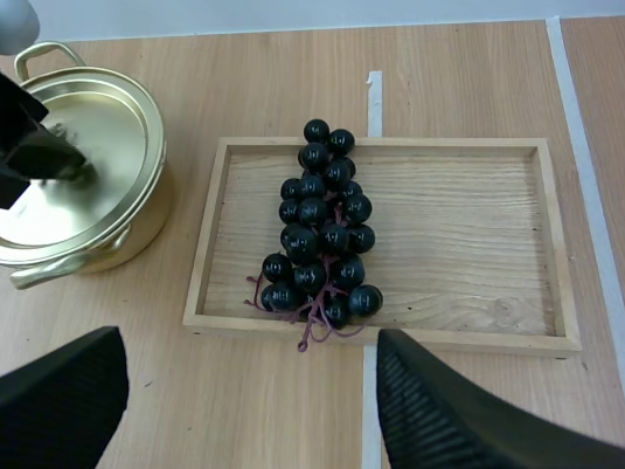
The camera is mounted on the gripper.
(1) What distance is pixel <164, 111> from the camera at, in cm? Just the number.
Solution: 43.0
(2) What's the distance to pixel <105, 366> from the camera position, in cm? Just the number.
Solution: 10.5
(3) What's the depth of pixel <533, 91> in this frame, in cm? Just the number.
Solution: 39.2
